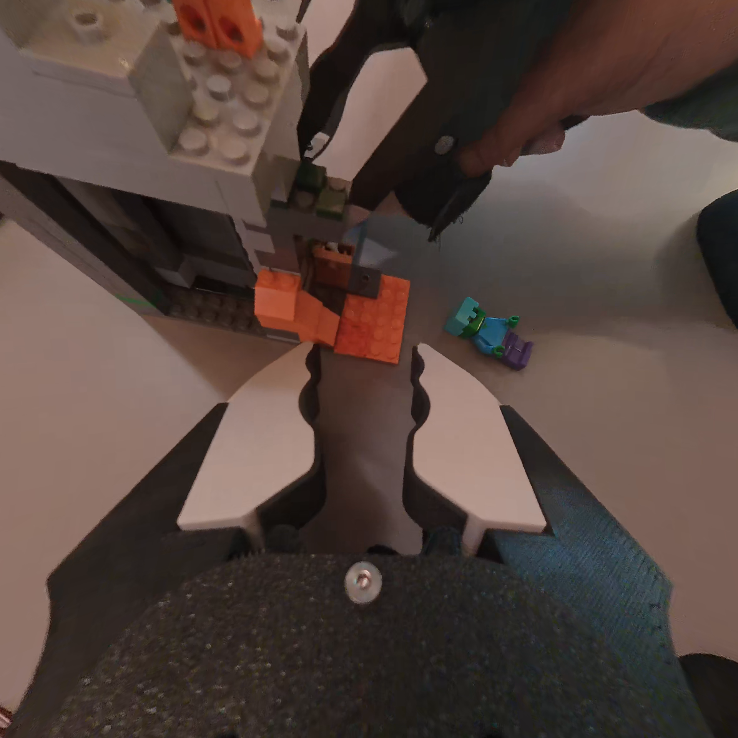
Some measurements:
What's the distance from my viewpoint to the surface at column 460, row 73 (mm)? The surface at column 460, row 73 lies at roughly 78 mm from the camera.
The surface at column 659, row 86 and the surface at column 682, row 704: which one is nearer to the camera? Checking the surface at column 659, row 86 against the surface at column 682, row 704, the one with less depth is the surface at column 682, row 704.
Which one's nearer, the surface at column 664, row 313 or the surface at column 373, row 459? Depth-wise, of the surface at column 664, row 313 and the surface at column 373, row 459, the nearer is the surface at column 373, row 459.
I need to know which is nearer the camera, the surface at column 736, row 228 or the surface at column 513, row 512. The nearer to the camera, of the surface at column 736, row 228 and the surface at column 513, row 512, is the surface at column 513, row 512.
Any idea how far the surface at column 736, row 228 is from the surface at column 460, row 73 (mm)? The surface at column 736, row 228 and the surface at column 460, row 73 are 231 mm apart.
